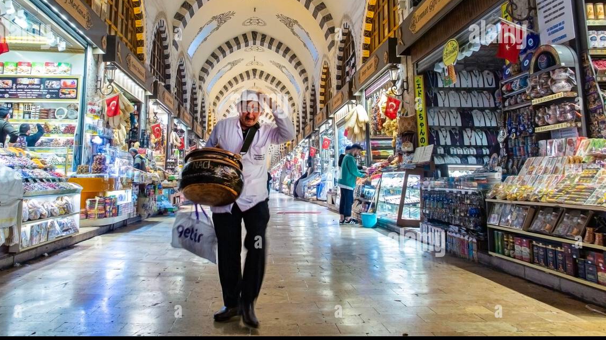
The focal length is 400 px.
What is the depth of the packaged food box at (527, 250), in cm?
310.0
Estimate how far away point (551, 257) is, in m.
2.828
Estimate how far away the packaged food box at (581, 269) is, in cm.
252.9
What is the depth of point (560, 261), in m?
2.727
